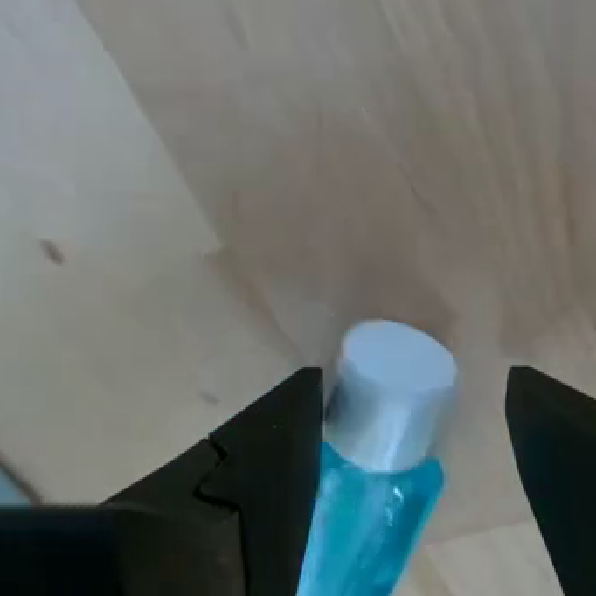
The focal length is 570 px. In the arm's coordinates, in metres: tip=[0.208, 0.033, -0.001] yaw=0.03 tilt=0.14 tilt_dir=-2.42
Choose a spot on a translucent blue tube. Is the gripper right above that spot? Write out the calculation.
Translucent blue tube: pixel (376, 467)
Where the gripper would land: (412, 377)
Error right in the picture: about -0.007 m
Error up in the picture: about -0.021 m
Picture right, in the arm's axes = (cos(yaw), sin(yaw)) = (cos(0.03), sin(0.03)) = (1.000, 0.030)
Picture up, in the arm's axes = (-sin(yaw), cos(yaw)) = (-0.030, 1.000)
Move = error right * picture right + error up * picture up = -0.007 * (1.000, 0.030) + (-0.021) * (-0.030, 1.000) = (-0.006, -0.021) m
New position = tip + move = (0.208, 0.033) + (-0.006, -0.021) = (0.202, 0.012) m
Length of the move = sqrt((-0.006)^2 + (-0.021)^2) = 0.022 m
Lined up (within 0.02 m)? 0.022 >= 0.02, so no
